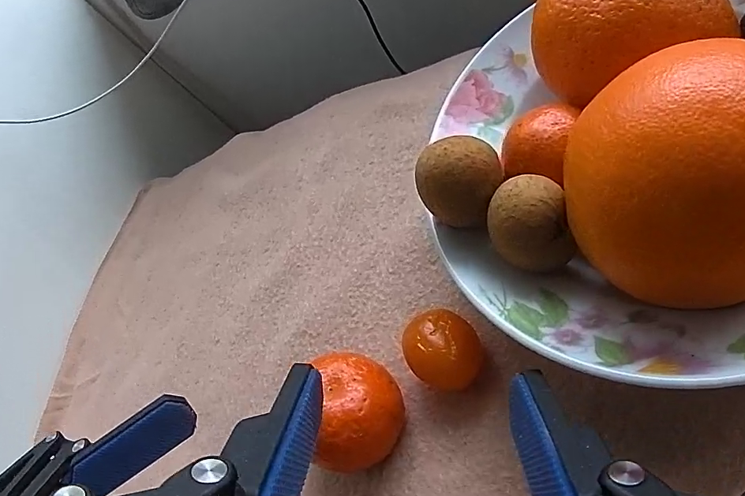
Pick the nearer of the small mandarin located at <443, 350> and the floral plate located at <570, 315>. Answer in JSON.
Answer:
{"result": "floral plate"}
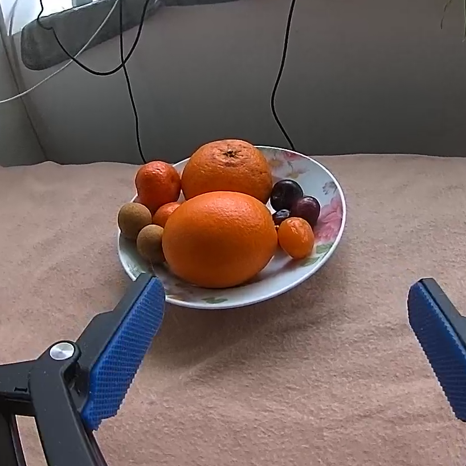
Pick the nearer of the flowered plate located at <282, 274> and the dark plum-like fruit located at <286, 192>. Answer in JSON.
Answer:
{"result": "flowered plate"}
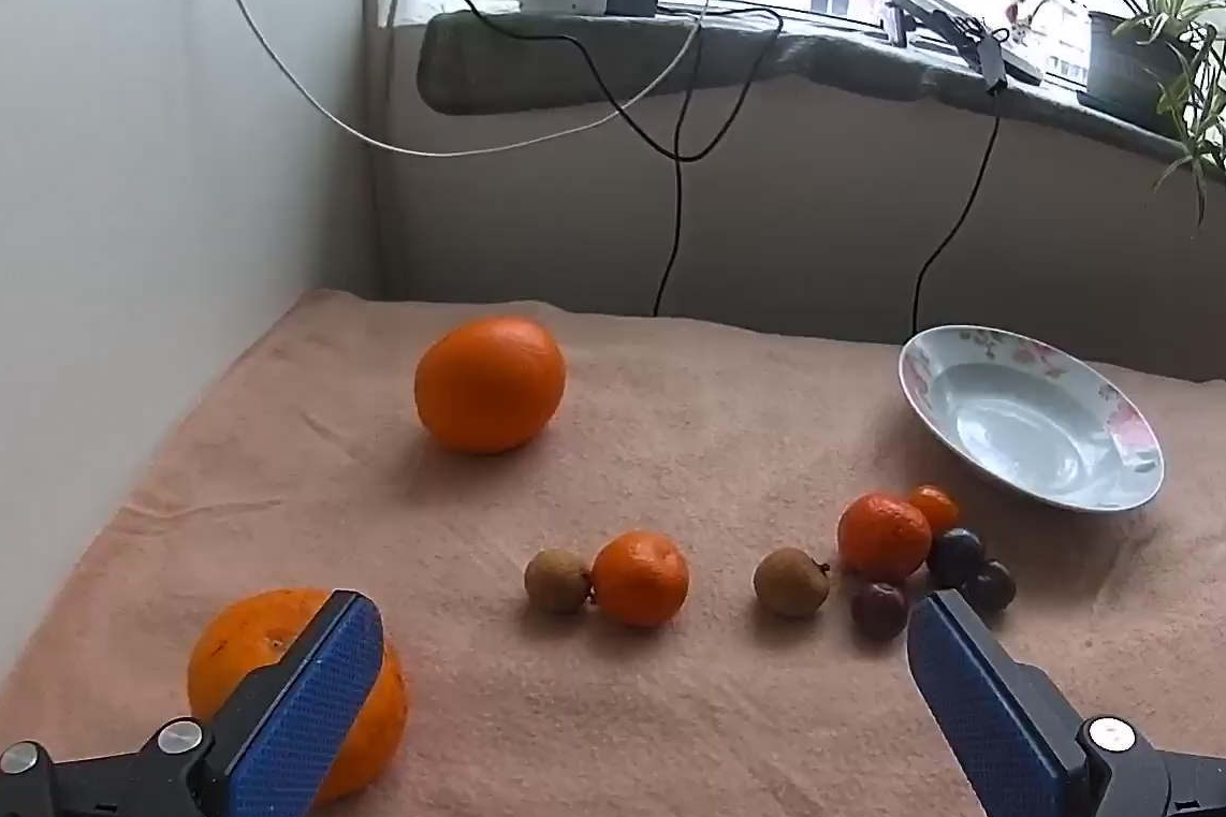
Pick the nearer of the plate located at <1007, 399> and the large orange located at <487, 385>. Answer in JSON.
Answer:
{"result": "large orange"}
